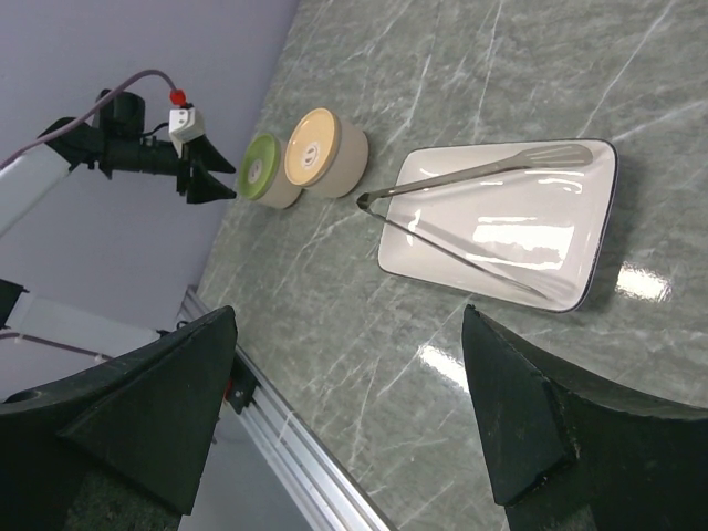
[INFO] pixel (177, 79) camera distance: 858 mm.
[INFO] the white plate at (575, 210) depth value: 377 mm.
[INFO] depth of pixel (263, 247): 803 mm.
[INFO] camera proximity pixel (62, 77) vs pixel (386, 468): Pixel (386, 468).
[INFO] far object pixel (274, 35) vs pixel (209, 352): Pixel (274, 35).
